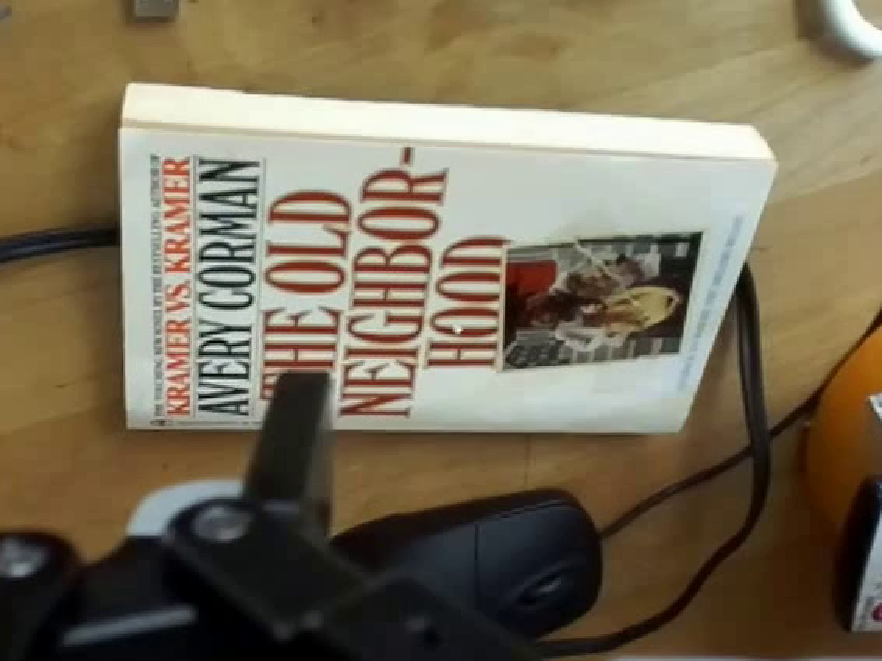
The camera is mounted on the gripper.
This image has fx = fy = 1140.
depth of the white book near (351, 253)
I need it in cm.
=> Approx. 31.7 centimeters.
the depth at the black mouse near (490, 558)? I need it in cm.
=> Approx. 38.0 centimeters.
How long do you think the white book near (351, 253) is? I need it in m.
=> Approx. 0.178 meters.
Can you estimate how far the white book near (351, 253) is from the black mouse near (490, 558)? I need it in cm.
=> Approx. 12.5 centimeters.
